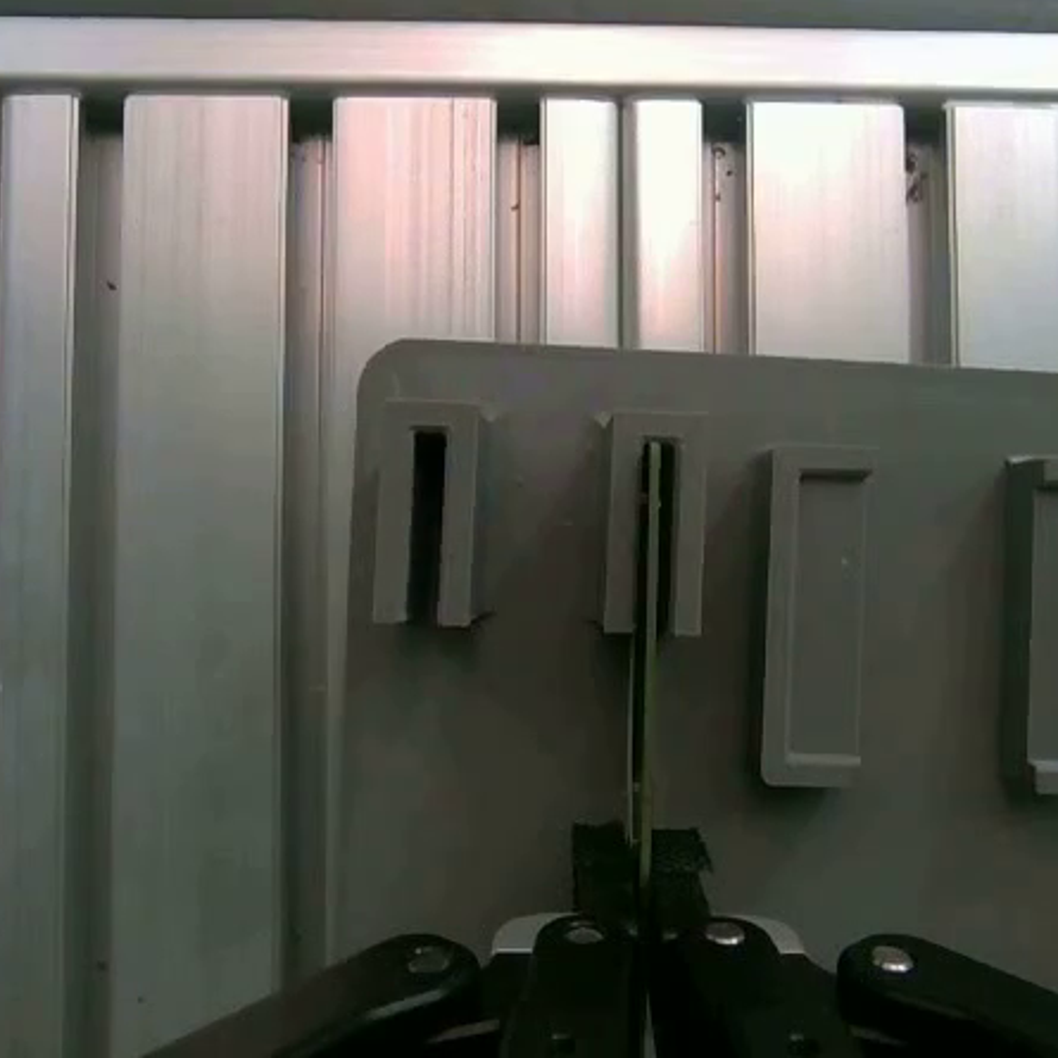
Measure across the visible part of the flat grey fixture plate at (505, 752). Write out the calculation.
Actual size ≈ 10.8 cm
Edge pixels: (833, 957), (865, 364)
Size in pixels = √((865 - 833)² + (957 - 364)²) = 594 px
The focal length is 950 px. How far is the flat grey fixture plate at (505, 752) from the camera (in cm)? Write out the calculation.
Distance from the camera = focal length · actual size / size in pixels = 950 · 10.8 / 594 = 17.3 cm
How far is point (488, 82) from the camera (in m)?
0.181
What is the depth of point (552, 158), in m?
0.181
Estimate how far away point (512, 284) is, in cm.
18.1
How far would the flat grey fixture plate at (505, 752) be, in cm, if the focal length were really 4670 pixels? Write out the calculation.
Distance from the camera = focal length · actual size / size in pixels = 4670 · 10.8 / 594 = 84.9 cm
